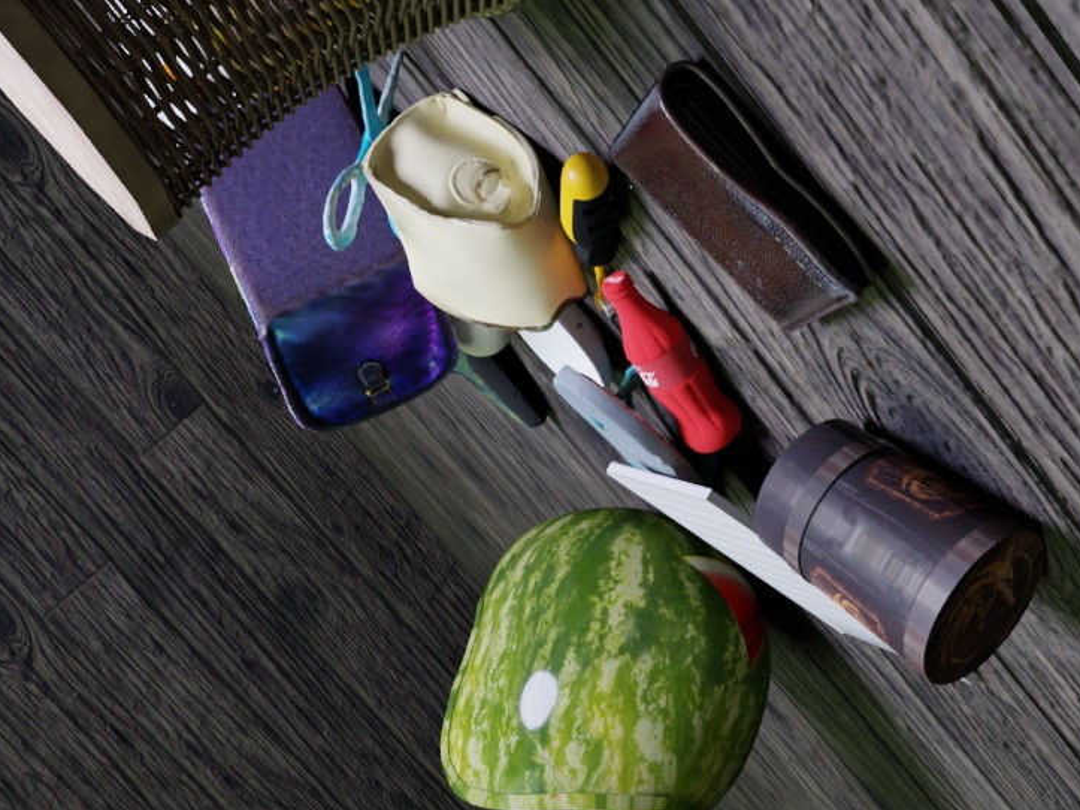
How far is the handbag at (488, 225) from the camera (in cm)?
79.4
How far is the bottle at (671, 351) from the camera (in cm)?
77.1
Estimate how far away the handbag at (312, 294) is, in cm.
97.0
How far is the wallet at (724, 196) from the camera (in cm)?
57.9
